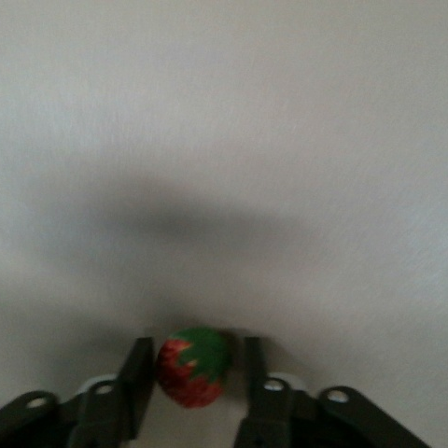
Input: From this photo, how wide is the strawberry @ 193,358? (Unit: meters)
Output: The strawberry @ 193,358 has a width of 0.028 meters.
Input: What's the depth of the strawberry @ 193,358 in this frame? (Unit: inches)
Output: The depth of the strawberry @ 193,358 is 5.4 inches.
